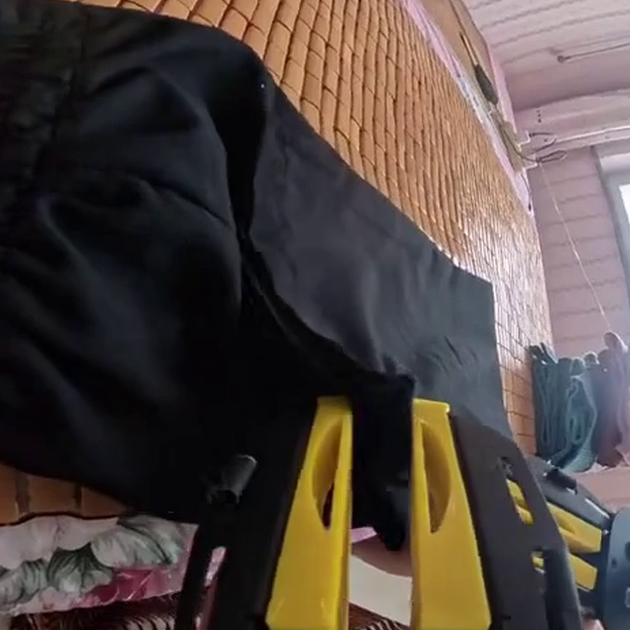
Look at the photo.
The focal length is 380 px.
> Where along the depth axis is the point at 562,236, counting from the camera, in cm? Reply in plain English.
In this image, the depth of the point at 562,236 is roughly 184.7 cm.
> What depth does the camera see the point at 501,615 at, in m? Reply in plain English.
Looking through the camera, the point at 501,615 is about 0.047 m away.
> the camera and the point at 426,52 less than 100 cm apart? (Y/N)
Y
